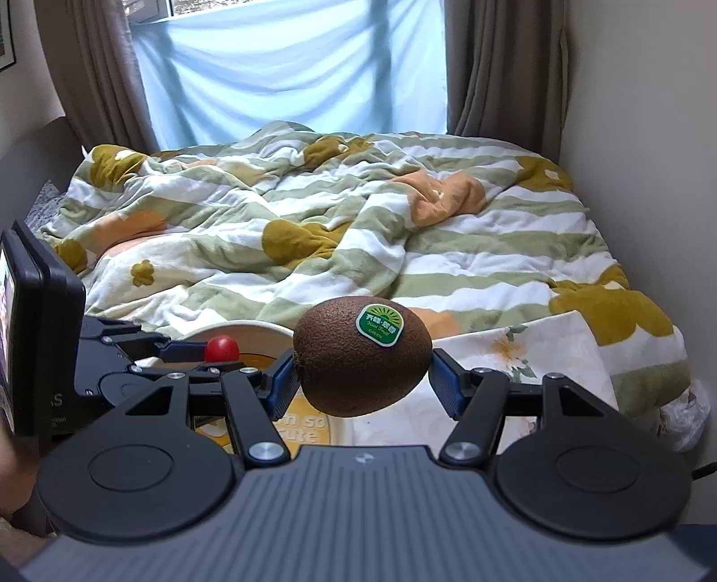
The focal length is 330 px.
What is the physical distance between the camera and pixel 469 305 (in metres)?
0.487

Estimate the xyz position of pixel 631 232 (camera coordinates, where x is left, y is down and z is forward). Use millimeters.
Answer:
(-704, -112, 662)

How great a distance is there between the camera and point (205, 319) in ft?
1.729

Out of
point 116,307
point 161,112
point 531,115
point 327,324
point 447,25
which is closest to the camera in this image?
point 327,324

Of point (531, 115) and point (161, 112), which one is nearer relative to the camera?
point (531, 115)

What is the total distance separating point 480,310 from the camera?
471 millimetres

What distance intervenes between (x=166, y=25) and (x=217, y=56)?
11.67 inches

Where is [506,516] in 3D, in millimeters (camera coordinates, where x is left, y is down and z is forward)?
(-22, 37, 38)

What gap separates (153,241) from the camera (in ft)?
2.135

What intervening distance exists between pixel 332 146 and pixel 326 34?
50.7cm

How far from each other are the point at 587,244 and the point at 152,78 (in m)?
1.651

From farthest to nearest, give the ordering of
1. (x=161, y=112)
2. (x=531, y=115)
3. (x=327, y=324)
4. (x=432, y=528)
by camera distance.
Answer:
1. (x=161, y=112)
2. (x=531, y=115)
3. (x=327, y=324)
4. (x=432, y=528)

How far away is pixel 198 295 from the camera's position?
593 mm

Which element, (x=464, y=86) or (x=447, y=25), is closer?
(x=447, y=25)

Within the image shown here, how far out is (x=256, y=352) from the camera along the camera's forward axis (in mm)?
272

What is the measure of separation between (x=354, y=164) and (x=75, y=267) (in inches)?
33.63

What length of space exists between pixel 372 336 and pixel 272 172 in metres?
0.877

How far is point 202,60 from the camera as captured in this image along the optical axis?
104.2cm

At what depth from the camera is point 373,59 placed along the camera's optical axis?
1.079 meters

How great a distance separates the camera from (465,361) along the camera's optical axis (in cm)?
27.6

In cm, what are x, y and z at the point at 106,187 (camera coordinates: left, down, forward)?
(78.2, -26.9, 77.4)

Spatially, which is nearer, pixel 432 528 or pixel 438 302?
pixel 432 528

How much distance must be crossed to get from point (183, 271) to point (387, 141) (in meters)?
0.683
